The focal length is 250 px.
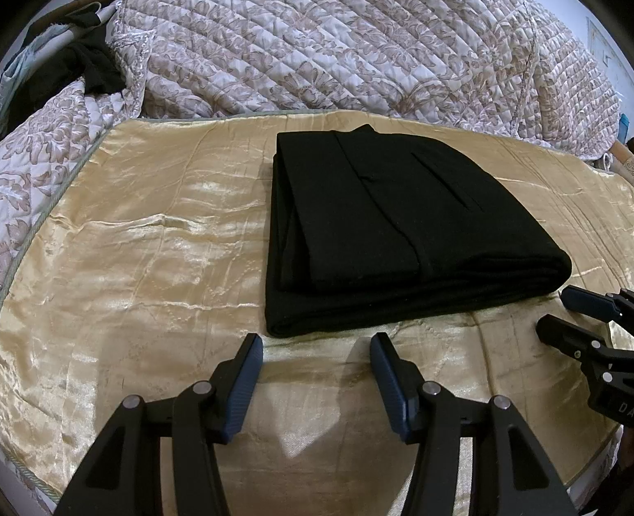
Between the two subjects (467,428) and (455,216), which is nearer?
(467,428)

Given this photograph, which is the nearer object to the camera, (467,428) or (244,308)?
(467,428)

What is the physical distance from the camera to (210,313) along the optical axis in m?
0.132

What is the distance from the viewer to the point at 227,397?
70mm

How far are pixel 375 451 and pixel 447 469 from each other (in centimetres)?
5.1

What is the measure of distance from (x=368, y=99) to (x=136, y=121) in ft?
1.242

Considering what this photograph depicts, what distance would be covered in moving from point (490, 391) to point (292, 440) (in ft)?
0.324

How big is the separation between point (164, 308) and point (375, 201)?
143 mm

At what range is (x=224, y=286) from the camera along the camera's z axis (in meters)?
0.146

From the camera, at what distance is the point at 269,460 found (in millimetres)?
78

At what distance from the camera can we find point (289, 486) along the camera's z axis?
7.0cm

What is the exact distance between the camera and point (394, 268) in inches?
4.29

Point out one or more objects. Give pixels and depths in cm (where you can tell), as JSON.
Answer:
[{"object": "quilted floral bedspread", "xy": [360, 52]}, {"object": "gold satin cover", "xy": [146, 245], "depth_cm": 16.4}]

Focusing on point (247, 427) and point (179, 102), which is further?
point (179, 102)

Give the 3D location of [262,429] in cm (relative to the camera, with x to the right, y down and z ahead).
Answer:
(-2.3, 7.2, 8.7)

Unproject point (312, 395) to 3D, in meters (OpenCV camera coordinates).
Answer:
(-0.002, 0.060, 0.099)

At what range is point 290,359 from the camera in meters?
0.112

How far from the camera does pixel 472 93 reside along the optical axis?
345 mm
